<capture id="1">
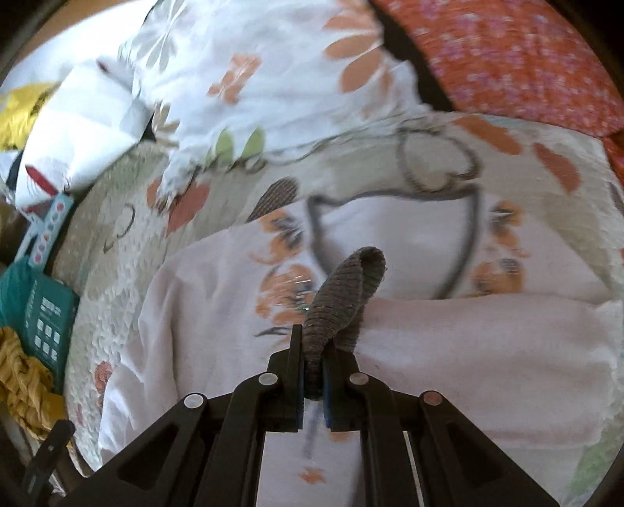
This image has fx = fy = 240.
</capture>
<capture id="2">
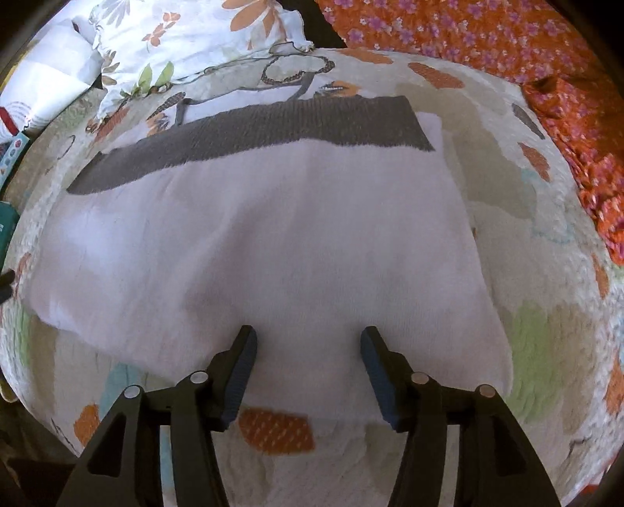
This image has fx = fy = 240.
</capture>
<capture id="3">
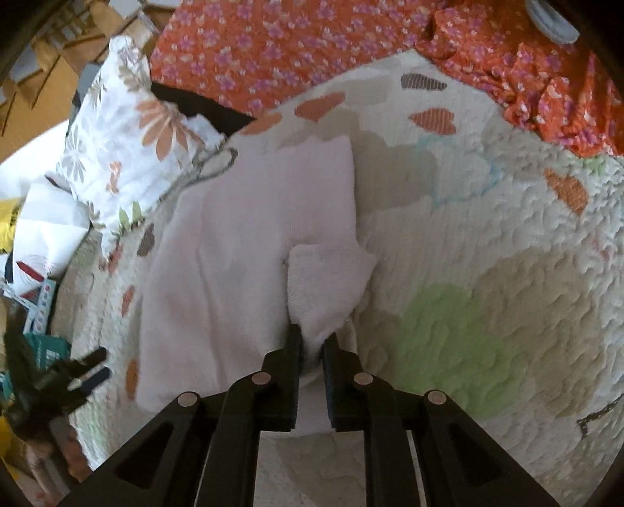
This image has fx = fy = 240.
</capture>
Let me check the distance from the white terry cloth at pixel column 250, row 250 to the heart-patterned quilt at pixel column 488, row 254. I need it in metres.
approx. 0.188 meters
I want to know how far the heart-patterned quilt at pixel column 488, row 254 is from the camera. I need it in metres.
approx. 0.139 meters
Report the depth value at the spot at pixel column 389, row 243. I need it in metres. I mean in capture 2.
approx. 0.128 meters
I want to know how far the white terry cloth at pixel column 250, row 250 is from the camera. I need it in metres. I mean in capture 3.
approx. 0.195 meters
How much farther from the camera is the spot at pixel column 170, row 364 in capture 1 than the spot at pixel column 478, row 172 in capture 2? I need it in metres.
0.056 meters
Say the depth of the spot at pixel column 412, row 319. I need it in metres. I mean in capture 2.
approx. 0.116 meters
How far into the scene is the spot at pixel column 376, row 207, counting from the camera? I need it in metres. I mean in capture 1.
approx. 0.220 meters
